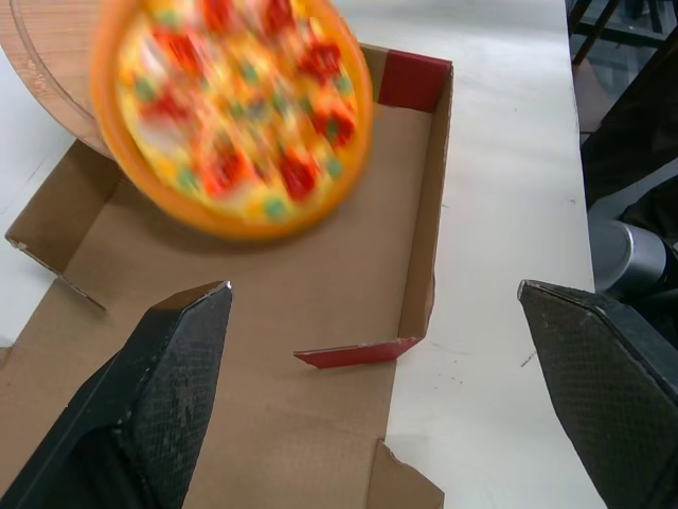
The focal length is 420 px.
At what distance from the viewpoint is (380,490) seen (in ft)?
0.654

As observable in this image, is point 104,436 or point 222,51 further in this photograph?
point 222,51

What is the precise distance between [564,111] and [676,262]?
0.181 metres

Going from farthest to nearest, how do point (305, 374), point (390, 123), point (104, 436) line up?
point (390, 123) → point (305, 374) → point (104, 436)

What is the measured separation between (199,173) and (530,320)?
7.38 inches

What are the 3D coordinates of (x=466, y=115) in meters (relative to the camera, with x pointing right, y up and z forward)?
(0.104, 0.115, 0.336)

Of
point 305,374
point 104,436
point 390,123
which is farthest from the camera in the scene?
point 390,123

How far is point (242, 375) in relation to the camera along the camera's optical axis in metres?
0.223

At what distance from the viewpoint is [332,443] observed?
0.211m

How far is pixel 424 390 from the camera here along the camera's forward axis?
0.228 m

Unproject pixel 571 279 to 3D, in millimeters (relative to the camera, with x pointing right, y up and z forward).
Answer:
(152, -15, 268)

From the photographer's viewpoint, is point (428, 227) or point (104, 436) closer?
point (104, 436)

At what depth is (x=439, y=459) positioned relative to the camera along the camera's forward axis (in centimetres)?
21.2

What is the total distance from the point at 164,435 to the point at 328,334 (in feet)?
0.568

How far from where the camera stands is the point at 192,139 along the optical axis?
0.227 metres

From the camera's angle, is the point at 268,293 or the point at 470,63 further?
the point at 470,63

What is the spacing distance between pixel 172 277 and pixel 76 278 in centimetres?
5.6

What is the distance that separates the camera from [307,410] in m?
0.217

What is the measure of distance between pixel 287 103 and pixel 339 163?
0.047m

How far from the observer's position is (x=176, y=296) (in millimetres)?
86

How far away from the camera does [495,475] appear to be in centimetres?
21.0

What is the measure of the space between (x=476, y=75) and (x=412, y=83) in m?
0.087

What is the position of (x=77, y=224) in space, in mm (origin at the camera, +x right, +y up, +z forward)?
(-161, 20, 253)
